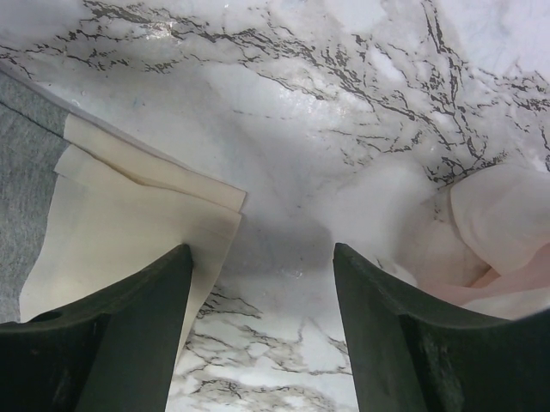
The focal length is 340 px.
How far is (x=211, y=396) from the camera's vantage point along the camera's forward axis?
0.600 feet

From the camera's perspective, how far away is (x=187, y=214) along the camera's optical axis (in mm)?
148

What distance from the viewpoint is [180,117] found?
135 millimetres

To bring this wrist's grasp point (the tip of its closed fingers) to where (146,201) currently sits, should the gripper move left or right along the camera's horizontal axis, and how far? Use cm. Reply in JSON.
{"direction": "left", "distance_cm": 5.0}

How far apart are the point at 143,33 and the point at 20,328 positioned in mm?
107

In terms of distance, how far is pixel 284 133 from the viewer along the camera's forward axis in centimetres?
14.1

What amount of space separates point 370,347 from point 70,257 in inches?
5.13

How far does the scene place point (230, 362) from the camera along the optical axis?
17.7 cm

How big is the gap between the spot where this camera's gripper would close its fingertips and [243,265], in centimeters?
1.6

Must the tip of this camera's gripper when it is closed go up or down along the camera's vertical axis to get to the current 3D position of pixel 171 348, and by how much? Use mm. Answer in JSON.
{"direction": "down", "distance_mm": 29}

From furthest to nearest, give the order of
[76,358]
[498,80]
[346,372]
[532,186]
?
[346,372] > [498,80] > [532,186] > [76,358]

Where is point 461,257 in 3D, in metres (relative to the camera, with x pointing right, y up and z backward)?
(0.094, -0.026, -0.171)

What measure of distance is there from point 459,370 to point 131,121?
132 millimetres

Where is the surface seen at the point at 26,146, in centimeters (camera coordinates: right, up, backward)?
(-9.8, 2.4, -13.0)

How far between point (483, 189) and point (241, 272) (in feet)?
0.365

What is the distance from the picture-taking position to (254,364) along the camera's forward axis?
0.587ft

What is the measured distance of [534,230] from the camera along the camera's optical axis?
0.114 meters

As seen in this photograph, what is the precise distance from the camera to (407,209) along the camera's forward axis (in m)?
0.159

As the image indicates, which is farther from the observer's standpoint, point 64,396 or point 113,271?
point 113,271

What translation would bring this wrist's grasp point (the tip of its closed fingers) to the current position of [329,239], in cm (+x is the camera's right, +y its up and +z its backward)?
(3.1, 0.5, -1.0)

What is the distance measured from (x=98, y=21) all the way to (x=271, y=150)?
7.9 centimetres

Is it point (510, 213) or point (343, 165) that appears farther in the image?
point (343, 165)

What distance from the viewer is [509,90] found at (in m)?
0.145

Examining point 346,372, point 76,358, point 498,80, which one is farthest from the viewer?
point 346,372

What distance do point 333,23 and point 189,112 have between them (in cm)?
6.6

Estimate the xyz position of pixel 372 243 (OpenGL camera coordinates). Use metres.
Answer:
(0.046, -0.017, -0.162)

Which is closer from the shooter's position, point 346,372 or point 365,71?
point 365,71
